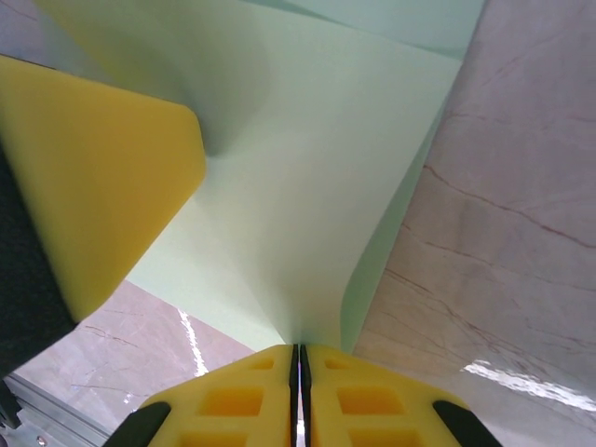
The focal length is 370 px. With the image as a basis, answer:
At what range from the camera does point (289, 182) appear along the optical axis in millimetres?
77

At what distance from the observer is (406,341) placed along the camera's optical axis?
0.083m

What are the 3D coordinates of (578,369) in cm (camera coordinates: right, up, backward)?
(5.3, -2.7, -6.7)

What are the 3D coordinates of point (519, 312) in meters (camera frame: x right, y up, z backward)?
(0.042, -0.016, -0.068)

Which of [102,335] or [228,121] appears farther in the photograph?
[102,335]

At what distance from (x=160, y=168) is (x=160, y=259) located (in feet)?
0.181

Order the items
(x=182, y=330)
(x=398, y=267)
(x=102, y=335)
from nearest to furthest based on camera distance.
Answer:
(x=398, y=267) < (x=182, y=330) < (x=102, y=335)

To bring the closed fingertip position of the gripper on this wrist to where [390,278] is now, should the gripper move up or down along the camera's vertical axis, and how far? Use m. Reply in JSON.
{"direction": "up", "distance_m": 0.024}

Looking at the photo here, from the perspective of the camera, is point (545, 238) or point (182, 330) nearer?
point (545, 238)

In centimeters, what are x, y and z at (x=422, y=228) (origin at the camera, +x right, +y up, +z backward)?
(2.4, -0.1, -6.8)

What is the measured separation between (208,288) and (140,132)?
0.195ft

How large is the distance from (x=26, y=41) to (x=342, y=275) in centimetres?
9.8

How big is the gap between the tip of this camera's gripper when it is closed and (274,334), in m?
0.013

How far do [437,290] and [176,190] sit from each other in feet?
0.178

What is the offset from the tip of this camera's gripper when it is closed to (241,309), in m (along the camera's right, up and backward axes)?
(-0.016, 0.011, -0.011)

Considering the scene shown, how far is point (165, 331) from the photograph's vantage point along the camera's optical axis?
130 mm

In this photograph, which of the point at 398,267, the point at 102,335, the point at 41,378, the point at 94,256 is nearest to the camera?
the point at 94,256

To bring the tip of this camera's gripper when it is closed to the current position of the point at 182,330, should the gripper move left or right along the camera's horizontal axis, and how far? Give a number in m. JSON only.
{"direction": "left", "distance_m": 0.040}

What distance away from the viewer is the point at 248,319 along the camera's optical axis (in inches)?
4.14

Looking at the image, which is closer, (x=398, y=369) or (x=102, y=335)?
(x=398, y=369)

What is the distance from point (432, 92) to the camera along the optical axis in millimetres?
57

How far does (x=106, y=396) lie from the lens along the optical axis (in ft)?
0.624

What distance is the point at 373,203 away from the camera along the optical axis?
70mm

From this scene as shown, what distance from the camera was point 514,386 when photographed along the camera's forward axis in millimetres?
76

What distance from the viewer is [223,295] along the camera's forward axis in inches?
4.14

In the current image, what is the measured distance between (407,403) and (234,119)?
0.063 m

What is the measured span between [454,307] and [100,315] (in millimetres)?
136
